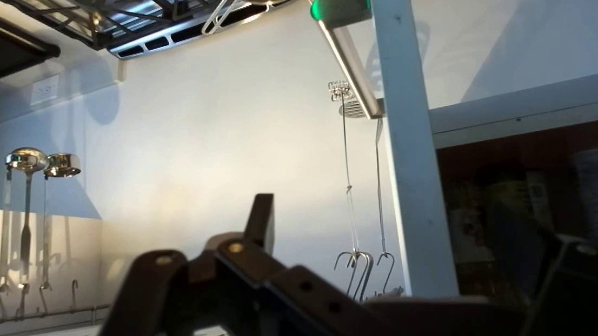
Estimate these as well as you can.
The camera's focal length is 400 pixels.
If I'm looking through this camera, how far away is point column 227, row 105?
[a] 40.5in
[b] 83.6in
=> a
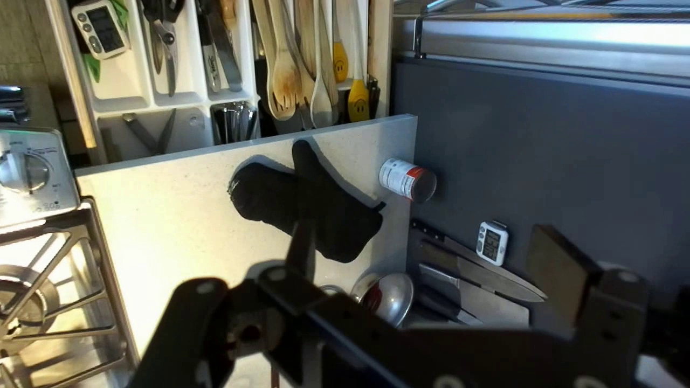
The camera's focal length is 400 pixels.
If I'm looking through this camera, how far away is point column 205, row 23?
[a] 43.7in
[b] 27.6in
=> b
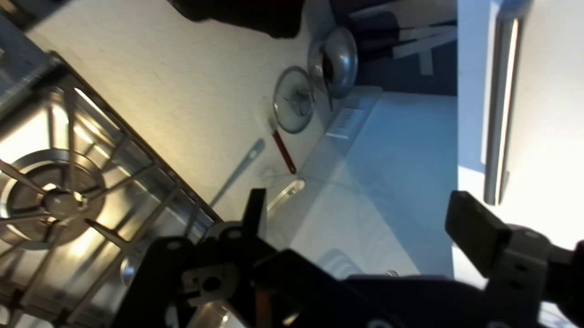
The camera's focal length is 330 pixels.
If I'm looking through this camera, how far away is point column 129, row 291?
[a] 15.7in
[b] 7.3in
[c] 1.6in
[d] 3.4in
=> d
